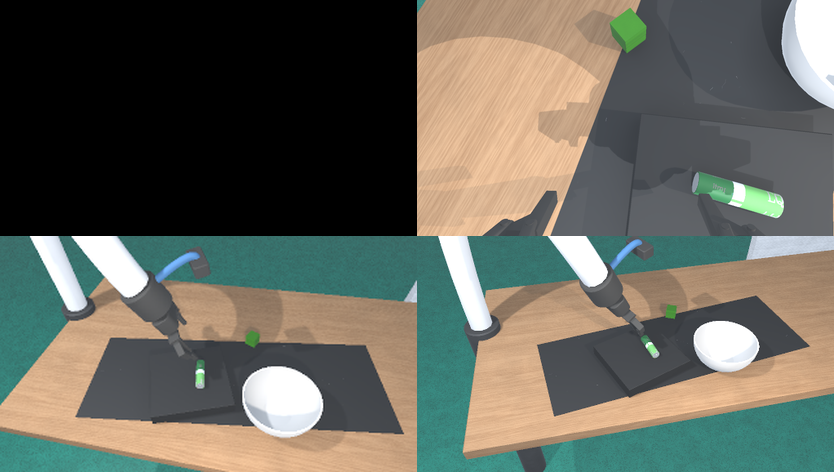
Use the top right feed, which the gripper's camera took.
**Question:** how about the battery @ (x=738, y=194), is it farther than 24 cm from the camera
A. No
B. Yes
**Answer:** A. No

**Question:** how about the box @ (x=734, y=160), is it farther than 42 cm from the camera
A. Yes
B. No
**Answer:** B. No

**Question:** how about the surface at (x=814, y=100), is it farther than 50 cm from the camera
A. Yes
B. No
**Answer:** B. No

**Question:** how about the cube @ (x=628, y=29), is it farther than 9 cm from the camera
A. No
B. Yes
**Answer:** B. Yes

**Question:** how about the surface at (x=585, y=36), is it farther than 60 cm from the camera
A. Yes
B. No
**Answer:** B. No

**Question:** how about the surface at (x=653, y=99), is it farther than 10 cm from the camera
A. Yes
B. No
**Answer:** A. Yes

